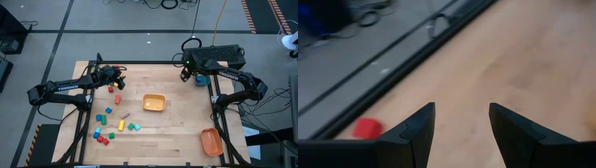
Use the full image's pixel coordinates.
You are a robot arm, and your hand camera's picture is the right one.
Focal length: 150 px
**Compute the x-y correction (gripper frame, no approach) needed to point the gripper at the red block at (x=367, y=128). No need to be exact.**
13 cm to the left and 8 cm down.

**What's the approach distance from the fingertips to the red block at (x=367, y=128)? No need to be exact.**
9 cm.

